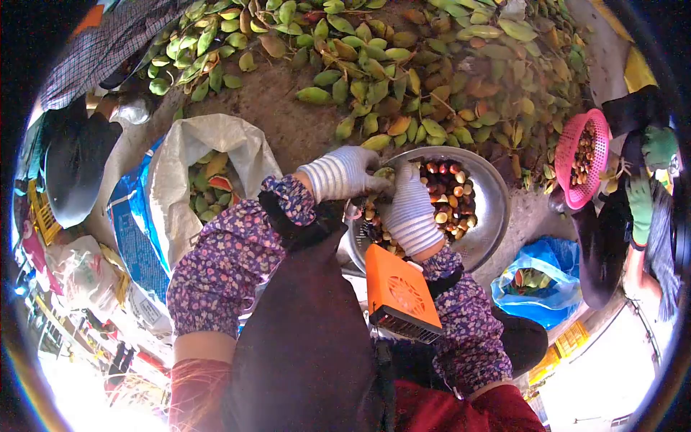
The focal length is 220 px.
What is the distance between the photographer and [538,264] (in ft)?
1.631

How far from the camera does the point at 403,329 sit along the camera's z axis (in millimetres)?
193

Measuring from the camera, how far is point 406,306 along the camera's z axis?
200mm

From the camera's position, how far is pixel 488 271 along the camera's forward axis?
2.159 feet

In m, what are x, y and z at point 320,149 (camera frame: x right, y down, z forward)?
(-0.064, -0.157, 0.431)

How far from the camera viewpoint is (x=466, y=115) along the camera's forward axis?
0.370 metres

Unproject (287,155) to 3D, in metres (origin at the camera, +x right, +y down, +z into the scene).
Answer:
(-0.135, -0.151, 0.439)

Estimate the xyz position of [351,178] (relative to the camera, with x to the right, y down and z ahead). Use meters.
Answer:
(0.000, -0.059, 0.270)

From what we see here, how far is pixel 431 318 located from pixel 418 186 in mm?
169

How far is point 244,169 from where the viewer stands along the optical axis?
380 mm

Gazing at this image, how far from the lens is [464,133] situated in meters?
0.399

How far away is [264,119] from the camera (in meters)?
0.392

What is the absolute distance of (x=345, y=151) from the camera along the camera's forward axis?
29.4cm

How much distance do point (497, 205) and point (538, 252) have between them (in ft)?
1.140
